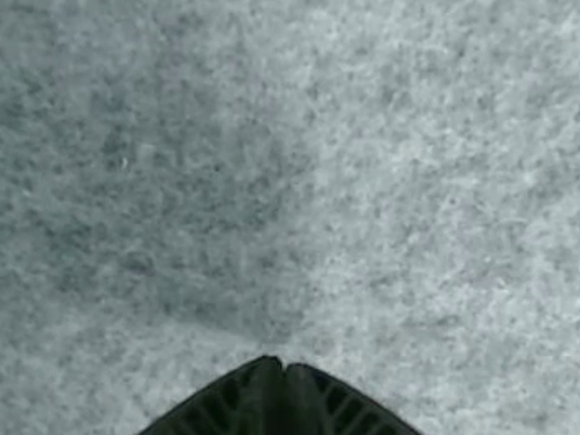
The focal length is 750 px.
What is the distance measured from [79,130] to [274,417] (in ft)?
0.196

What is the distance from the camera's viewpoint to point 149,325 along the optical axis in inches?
5.49

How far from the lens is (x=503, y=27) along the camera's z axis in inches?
4.78

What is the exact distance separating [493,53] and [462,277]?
3.9 centimetres

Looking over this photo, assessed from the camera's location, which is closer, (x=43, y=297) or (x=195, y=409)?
(x=195, y=409)

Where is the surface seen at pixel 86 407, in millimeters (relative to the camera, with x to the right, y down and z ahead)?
(-38, 36, 144)

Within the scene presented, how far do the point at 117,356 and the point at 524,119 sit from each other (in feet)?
0.277

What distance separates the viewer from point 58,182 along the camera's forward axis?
0.137 m

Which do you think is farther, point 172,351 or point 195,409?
point 172,351

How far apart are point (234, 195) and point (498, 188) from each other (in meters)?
0.046

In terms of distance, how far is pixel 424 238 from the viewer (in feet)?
0.425

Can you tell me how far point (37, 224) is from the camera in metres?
0.139

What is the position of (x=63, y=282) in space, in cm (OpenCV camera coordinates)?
(-4.1, 1.2, 14.0)

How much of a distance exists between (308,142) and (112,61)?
3.6cm

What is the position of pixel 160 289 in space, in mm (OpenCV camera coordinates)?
(-23, 13, 138)

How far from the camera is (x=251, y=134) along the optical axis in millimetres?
130

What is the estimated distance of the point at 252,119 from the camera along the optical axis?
5.12 inches

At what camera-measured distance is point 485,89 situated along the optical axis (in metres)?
0.123

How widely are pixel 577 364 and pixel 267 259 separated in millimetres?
59

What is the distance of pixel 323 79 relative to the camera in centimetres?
12.7
